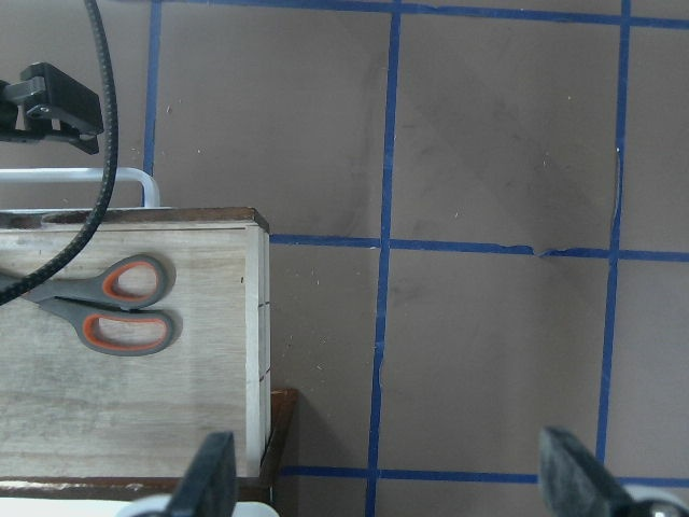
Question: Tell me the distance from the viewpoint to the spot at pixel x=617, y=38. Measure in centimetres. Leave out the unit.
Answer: 51.9

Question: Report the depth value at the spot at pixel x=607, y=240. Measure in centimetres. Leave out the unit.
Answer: 52.1

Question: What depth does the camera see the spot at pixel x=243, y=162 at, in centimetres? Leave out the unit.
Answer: 51.3

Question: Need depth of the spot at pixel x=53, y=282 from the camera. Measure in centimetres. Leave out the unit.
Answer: 36.3

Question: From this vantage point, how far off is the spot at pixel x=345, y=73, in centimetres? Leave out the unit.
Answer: 51.4

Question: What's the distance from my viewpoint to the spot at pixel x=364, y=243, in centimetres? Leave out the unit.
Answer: 51.6

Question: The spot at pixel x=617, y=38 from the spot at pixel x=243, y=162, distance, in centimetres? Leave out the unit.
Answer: 40.9

